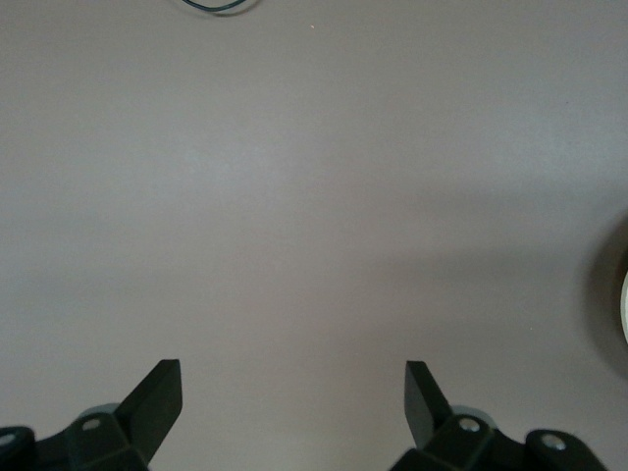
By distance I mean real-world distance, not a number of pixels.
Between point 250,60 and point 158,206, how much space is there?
0.794 feet

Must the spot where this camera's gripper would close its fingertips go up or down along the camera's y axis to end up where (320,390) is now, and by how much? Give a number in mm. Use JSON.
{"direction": "down", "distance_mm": 164}

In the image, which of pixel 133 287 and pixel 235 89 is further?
pixel 133 287

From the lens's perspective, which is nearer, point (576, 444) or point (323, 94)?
point (576, 444)

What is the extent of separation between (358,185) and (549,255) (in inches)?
10.83

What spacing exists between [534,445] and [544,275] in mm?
493

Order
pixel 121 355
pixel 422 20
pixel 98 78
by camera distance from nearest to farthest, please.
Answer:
1. pixel 422 20
2. pixel 98 78
3. pixel 121 355

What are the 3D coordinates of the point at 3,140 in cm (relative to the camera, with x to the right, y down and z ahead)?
(-46.1, -14.5, 55.4)

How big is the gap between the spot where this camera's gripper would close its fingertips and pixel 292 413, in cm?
46.4

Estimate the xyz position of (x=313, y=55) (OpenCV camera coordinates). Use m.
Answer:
(-0.005, -0.243, 0.499)

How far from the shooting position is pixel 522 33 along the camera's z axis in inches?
18.64

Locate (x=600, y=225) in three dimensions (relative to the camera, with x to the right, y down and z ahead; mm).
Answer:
(376, -19, 501)

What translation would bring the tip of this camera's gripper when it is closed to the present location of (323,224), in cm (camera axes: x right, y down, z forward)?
(1.9, -8.4, 36.7)

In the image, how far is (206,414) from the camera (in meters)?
0.59

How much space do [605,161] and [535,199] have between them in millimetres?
98

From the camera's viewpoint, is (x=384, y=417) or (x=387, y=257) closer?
(x=387, y=257)

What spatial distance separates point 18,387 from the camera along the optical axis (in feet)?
2.02

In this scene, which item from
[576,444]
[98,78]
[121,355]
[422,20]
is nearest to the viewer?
[576,444]

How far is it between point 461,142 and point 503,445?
45.9cm

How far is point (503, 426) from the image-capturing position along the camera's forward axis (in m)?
0.55

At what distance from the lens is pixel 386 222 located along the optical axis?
523 mm

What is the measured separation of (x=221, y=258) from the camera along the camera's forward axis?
0.55 metres

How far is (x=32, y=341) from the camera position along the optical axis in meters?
0.60

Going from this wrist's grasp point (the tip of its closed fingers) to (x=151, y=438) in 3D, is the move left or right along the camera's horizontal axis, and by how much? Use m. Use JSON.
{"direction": "left", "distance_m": 0.044}

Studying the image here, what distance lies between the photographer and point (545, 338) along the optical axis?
530mm

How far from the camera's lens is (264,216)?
0.54m
